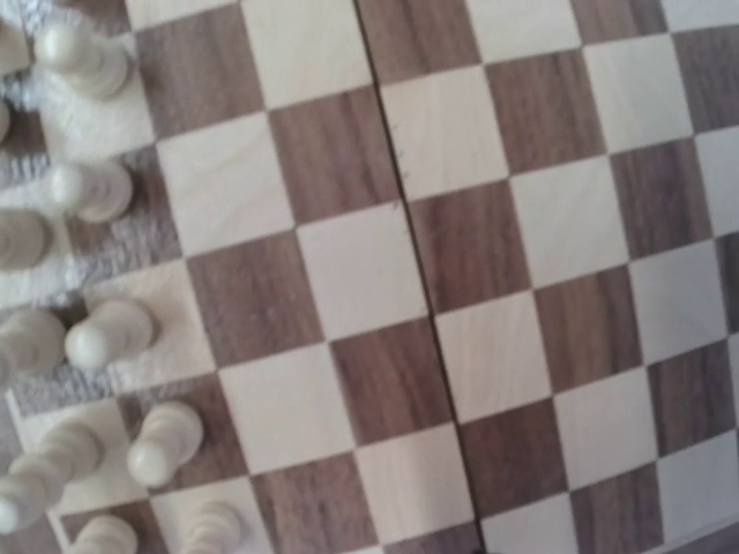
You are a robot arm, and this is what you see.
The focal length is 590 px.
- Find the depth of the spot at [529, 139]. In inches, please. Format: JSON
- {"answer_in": 6}
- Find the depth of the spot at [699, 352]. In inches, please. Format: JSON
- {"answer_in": 6}
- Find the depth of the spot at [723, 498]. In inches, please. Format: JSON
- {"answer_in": 7}
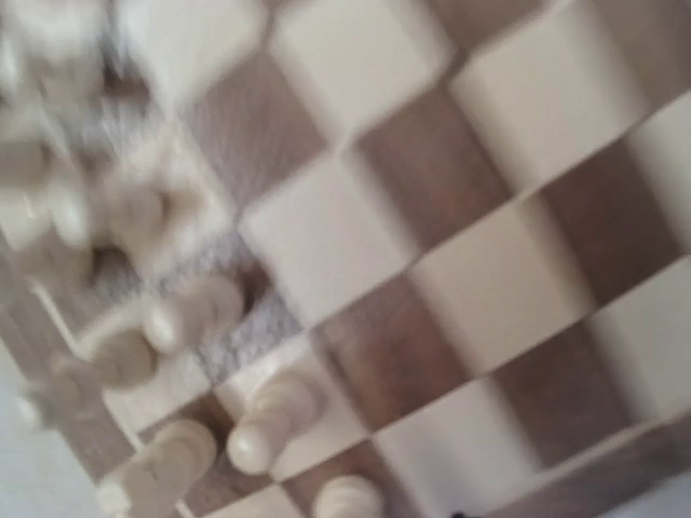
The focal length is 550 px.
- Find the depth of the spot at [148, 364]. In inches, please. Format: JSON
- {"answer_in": 5}
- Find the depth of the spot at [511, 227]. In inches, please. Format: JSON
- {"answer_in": 5}
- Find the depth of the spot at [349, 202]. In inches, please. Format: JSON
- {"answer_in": 5}
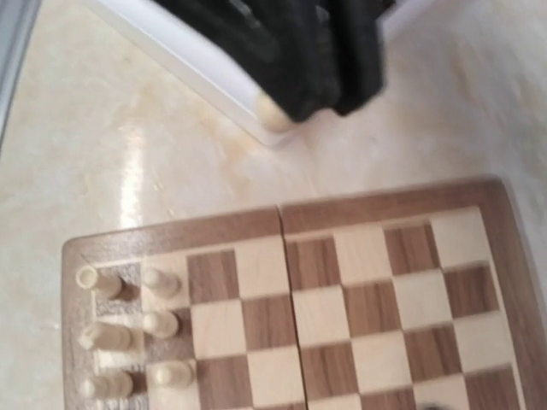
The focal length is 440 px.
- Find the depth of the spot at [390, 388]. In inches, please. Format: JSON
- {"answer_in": 9}
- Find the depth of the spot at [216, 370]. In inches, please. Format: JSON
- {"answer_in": 9}
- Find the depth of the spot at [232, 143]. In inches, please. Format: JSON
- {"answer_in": 12}
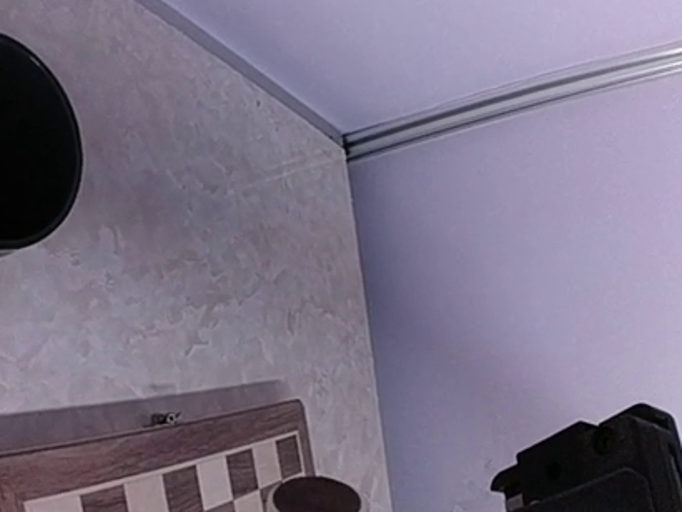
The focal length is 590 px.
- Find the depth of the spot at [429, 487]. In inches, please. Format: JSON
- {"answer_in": 27}
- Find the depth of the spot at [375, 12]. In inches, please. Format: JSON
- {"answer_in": 21}
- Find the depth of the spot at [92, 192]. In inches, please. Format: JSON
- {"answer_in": 13}
